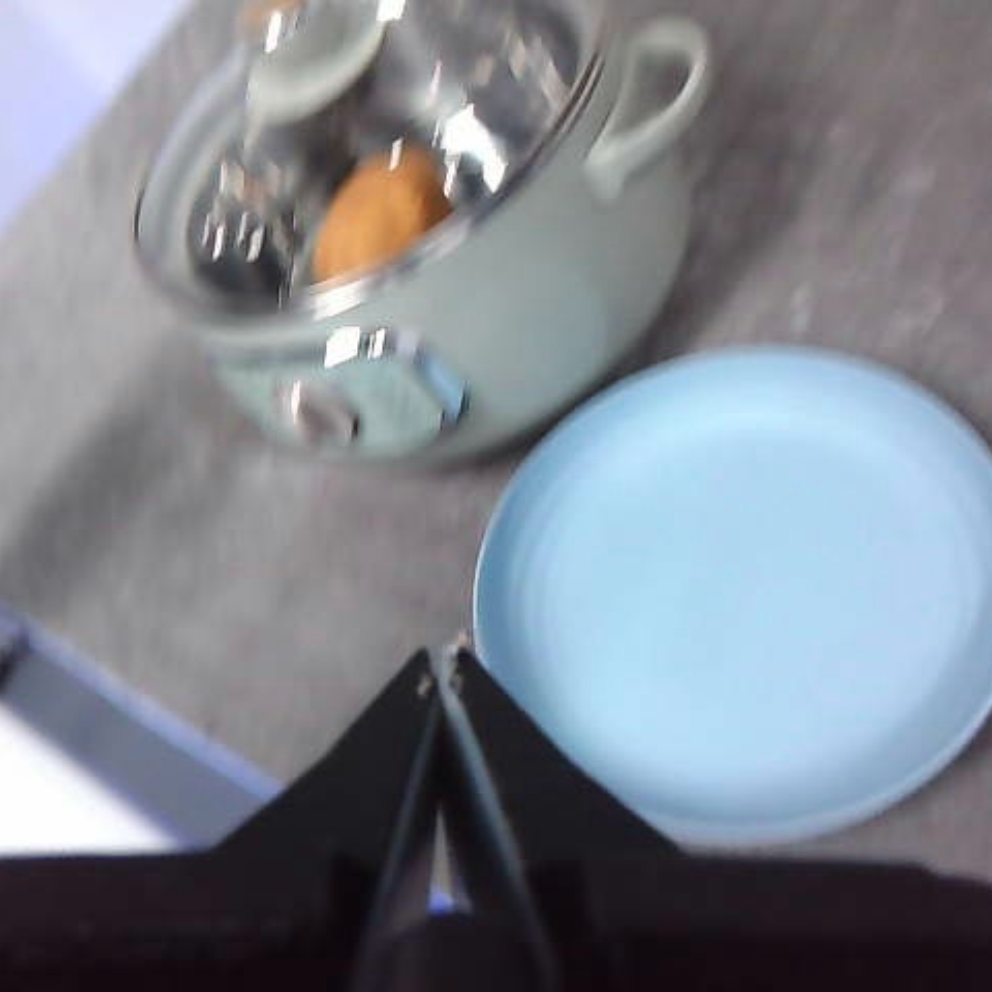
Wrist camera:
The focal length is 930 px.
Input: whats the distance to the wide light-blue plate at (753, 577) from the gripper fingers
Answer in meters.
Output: 0.260
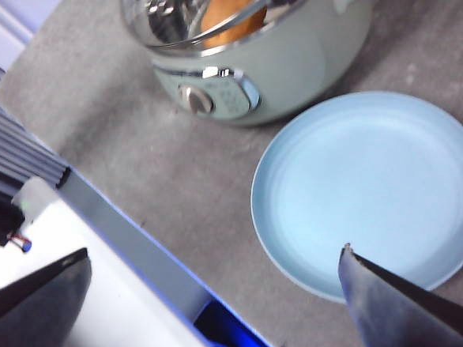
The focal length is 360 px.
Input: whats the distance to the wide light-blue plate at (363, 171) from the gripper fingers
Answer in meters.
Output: 0.260
